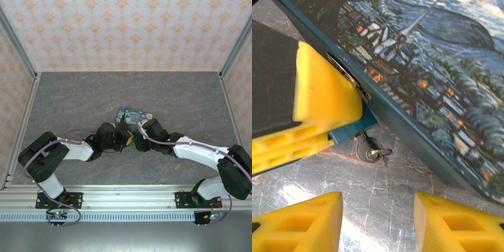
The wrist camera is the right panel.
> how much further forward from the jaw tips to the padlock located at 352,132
~2.0 centimetres
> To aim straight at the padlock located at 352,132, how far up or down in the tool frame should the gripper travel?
up: 2.5 centimetres
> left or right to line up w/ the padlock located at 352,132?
left
